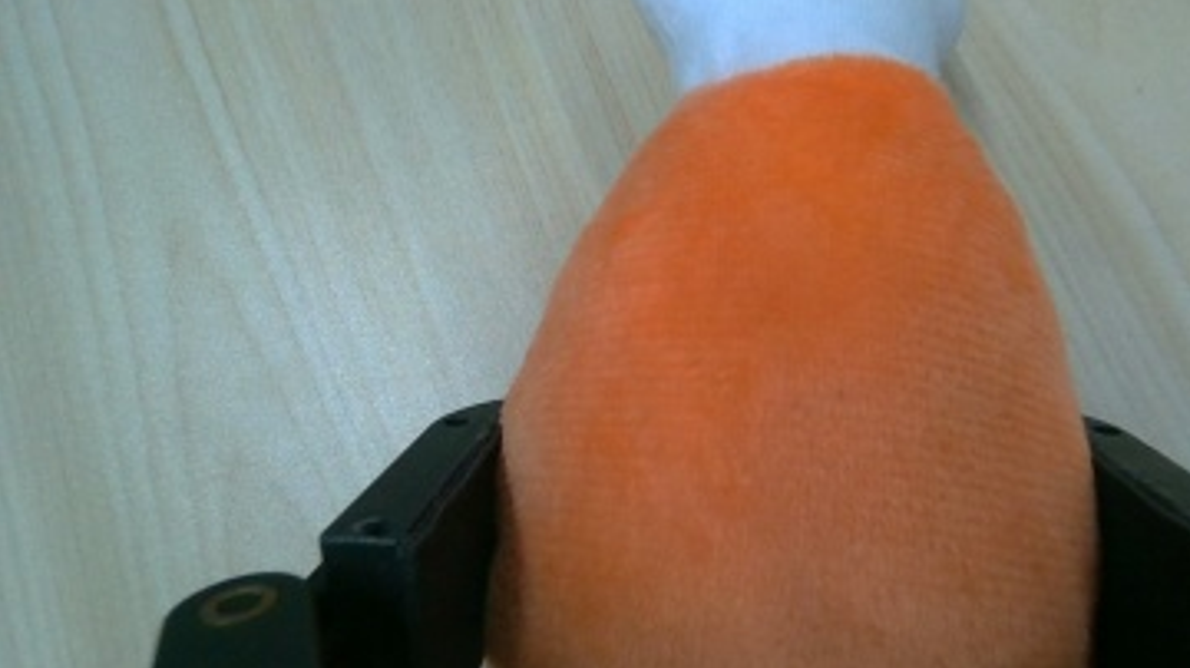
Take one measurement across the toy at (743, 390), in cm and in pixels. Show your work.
Real size ≈ 6.3 cm
Edge pixels: (510, 390), (1072, 390)
Size in the image = 1072 − 510 = 562 px
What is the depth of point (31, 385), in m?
0.122
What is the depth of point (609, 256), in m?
0.076
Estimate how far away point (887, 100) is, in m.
0.077
